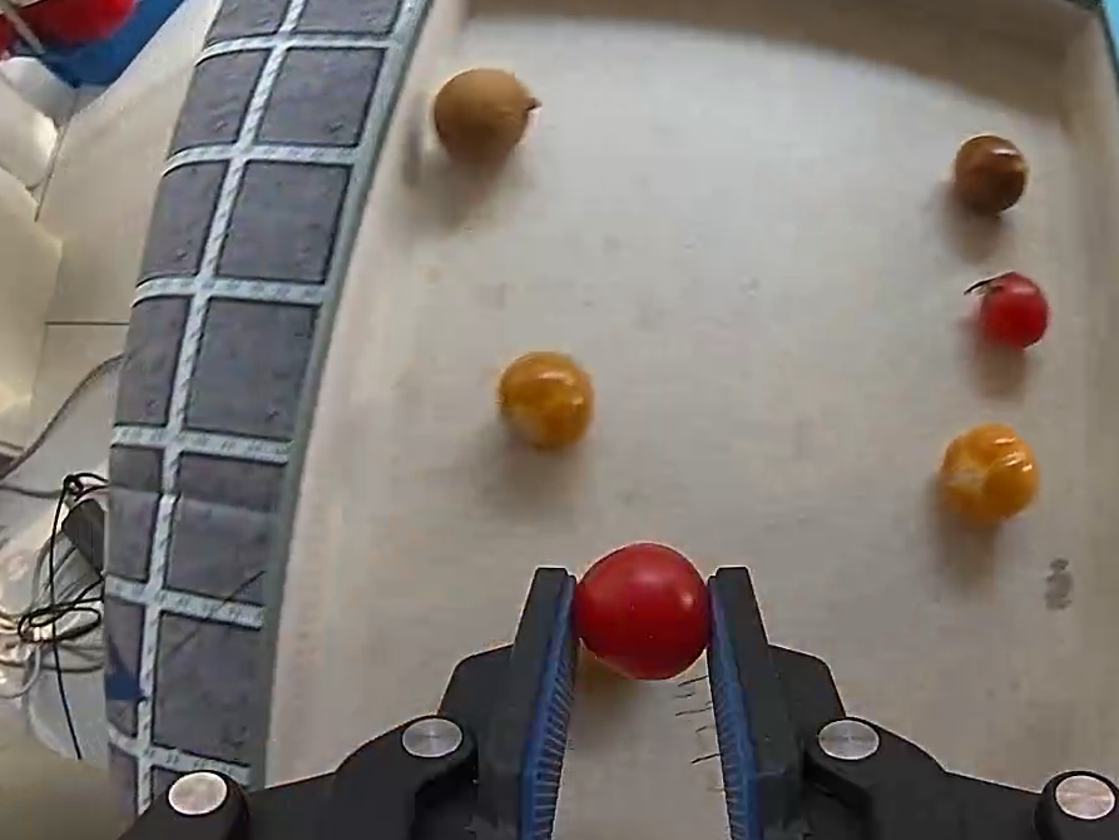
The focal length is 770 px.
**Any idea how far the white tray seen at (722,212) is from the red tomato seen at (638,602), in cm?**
My estimate is 12.3 cm.

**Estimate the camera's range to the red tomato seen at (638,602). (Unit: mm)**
Looks like 109 mm.

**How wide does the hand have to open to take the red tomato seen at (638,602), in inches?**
roughly 0.8 in

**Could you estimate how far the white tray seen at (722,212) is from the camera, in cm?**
Its depth is about 20.1 cm.

